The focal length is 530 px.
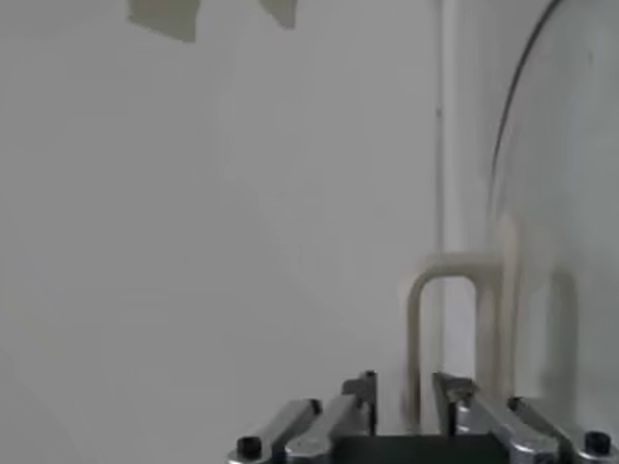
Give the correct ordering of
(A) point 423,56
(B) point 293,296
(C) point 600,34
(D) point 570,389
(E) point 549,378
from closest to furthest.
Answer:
(C) point 600,34 → (D) point 570,389 → (E) point 549,378 → (A) point 423,56 → (B) point 293,296

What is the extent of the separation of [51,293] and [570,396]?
60.6 cm

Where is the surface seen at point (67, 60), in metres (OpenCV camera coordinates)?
(-0.259, -0.186, 0.620)

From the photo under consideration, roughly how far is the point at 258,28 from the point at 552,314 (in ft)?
1.571

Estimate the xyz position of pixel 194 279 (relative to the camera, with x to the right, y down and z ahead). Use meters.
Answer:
(-0.134, 0.057, 0.642)

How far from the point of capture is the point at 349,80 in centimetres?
59.2

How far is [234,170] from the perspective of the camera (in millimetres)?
620

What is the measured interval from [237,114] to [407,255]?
24.9 centimetres

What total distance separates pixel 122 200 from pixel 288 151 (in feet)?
0.657

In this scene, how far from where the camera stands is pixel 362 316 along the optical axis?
2.043ft

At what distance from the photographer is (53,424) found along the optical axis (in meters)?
0.682

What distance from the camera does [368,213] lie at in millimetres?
607

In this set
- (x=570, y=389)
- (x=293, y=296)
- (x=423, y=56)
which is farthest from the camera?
(x=293, y=296)

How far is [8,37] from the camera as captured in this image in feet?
2.036

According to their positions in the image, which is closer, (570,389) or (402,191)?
(570,389)

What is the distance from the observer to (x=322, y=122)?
601mm

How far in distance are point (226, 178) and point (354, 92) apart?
6.88 inches

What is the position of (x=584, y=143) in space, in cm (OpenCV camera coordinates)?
(10.6, -3.5, 19.3)

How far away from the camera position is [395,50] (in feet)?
1.910

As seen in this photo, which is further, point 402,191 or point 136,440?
point 136,440

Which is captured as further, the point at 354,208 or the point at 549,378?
the point at 354,208

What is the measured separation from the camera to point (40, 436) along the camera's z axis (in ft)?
2.250

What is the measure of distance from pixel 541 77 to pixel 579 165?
6.1 cm
